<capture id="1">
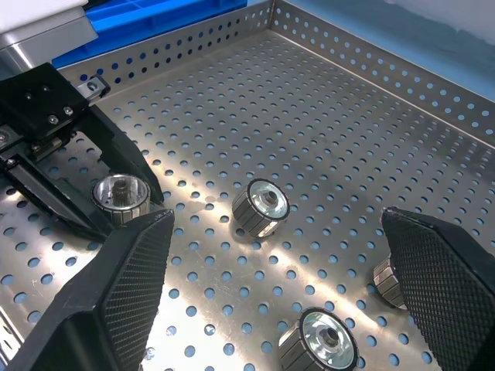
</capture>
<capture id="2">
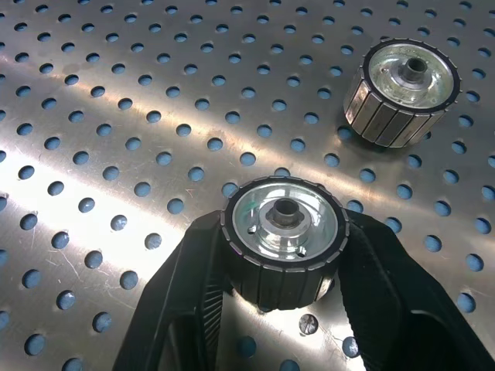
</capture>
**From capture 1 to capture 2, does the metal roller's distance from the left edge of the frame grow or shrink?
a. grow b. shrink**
a

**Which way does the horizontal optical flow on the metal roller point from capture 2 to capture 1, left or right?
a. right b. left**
b

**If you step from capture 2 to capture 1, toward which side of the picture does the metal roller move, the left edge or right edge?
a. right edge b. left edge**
b

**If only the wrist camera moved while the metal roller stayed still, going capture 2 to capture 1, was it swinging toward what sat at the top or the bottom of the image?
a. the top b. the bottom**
a

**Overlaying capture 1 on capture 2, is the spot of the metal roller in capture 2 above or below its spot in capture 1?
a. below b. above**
b

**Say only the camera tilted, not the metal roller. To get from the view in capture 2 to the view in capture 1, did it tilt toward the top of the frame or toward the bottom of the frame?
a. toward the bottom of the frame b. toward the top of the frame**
b

